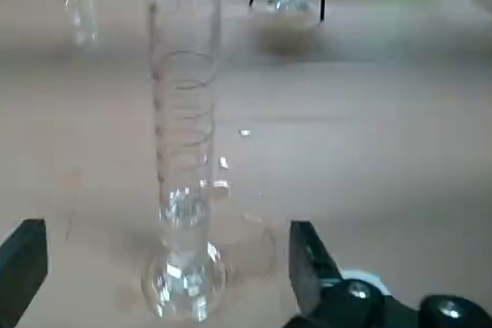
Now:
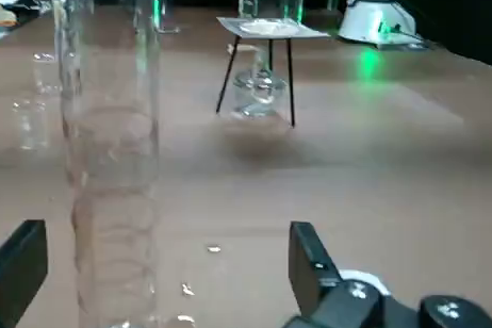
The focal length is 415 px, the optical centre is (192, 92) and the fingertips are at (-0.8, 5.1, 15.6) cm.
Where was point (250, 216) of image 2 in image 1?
[276, 106]
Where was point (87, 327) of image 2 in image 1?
[163, 193]
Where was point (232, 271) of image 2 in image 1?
[259, 150]
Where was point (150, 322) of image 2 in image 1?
[205, 191]
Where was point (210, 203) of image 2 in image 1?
[242, 93]
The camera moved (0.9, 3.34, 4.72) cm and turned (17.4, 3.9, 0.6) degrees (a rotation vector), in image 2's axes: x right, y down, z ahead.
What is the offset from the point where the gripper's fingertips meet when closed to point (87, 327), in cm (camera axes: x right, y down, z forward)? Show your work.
Same point in image 1: (163, 193)
Lens distortion: small
Without the rotation = (163, 193) rotated by (-17.4, -3.9, -0.6) degrees = (130, 344)
Parallax in x = 130 - 87 = 43 px
Pixels from centre = 130 - 192 = -62 px
Depth = (focal length × move right - pixels from centre × move ahead) / parallax = (415 × 0.9 - (-62) × 4.72) / 43 = (373.5 - (-292.64)) / 43 = 666.14 / 43 = 15.5 cm
Right of the camera = (x - centre x) × depth / focal length = (87 - 192) × 15.5 / 415 = -3.9 cm
Down from the camera = (y - centre y) × depth / focal length = (327 - 92) × 15.5 / 415 = 8.8 cm
Offset = (right, down, depth) - fingertips = (-3.9, 8.8, 15.5) - (-0.8, 5.1, 15.6) = (-3.1, 3.7, -0.1) cm
Between the fingers? no
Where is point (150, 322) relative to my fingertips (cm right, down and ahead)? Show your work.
Same point in image 1: (205, 191)
Lens distortion: small
Without the rotation = (205, 191) rotated by (-17.4, -3.9, -0.6) degrees = (178, 340)
Parallax in x = 178 - 150 = 28 px
Pixels from centre = 178 - 192 = -14 px
Depth = (focal length × move right - pixels from centre × move ahead) / parallax = (415 × 0.9 - (-14) × 4.72) / 28 = (373.5 - (-66.08)) / 28 = 439.58 / 28 = 15.7 cm
Right of the camera = (x - centre x) × depth / focal length = (150 - 192) × 15.7 / 415 = -1.6 cm
Down from the camera = (y - centre y) × depth / focal length = (322 - 92) × 15.7 / 415 = 8.7 cm
Offset = (right, down, depth) - fingertips = (-1.6, 8.7, 15.7) - (-0.8, 5.1, 15.6) = (-0.8, 3.6, 0.1) cm
Between the fingers? no
